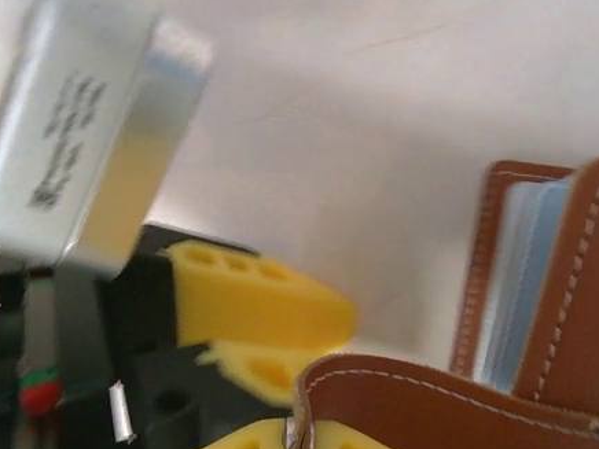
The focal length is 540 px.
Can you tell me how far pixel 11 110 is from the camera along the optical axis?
0.251ft

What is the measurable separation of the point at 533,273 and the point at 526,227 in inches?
0.46

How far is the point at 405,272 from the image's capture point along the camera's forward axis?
0.537ft

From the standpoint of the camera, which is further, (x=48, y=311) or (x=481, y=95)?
(x=481, y=95)

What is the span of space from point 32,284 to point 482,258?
11.3 centimetres

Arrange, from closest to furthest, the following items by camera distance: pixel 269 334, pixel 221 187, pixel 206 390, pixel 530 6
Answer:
pixel 206 390, pixel 530 6, pixel 269 334, pixel 221 187

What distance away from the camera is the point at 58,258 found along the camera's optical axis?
8.8 centimetres

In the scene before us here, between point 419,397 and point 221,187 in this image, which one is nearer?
point 419,397

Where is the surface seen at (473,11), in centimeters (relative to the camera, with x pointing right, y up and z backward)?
(4.7, 5.7, -14.8)

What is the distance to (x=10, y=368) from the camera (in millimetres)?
94

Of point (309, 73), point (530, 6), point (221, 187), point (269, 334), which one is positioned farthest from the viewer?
point (221, 187)

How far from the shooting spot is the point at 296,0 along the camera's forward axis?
18.3cm

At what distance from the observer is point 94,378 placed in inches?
3.61

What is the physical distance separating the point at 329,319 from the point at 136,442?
0.087 m

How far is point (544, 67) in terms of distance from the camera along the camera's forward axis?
0.138 meters

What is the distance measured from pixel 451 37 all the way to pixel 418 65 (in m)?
0.011

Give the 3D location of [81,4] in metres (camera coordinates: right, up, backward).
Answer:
(-0.030, 0.030, -0.076)

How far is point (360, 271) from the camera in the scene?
17.3cm

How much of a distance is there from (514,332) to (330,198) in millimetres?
75

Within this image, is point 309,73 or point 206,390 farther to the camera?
point 309,73

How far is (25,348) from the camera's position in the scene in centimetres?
10.0

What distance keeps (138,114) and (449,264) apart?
104mm

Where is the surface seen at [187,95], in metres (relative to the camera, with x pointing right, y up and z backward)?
(-0.017, 0.019, -0.083)
